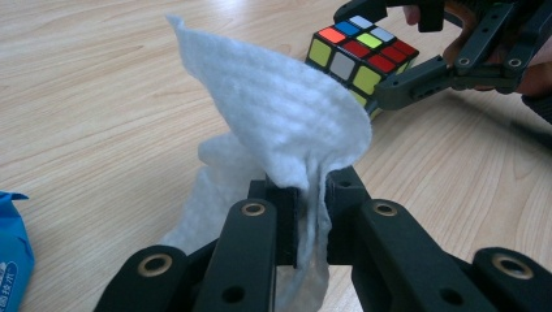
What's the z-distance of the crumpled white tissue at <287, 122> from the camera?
3.3 inches
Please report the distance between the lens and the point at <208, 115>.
7.7 inches
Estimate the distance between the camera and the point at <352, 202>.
3.1 inches
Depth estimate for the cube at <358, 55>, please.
6.9 inches
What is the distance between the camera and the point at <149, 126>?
7.1 inches
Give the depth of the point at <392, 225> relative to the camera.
2.5 inches
